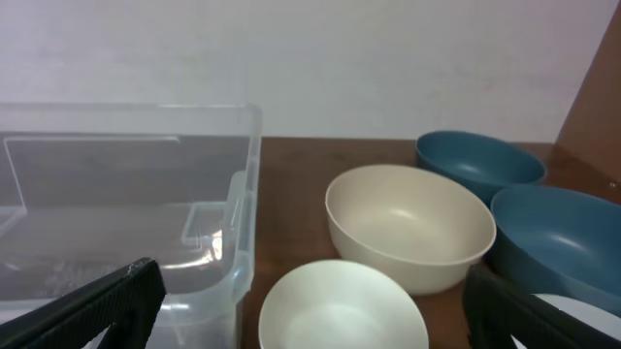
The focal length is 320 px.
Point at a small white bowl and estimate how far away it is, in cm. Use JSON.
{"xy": [337, 306], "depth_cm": 27.3}
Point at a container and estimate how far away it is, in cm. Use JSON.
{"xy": [128, 177], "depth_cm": 37.8}
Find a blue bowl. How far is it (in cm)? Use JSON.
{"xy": [483, 163], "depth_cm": 49.9}
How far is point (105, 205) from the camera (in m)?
0.39
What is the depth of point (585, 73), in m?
0.58
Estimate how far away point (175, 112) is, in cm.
35.3
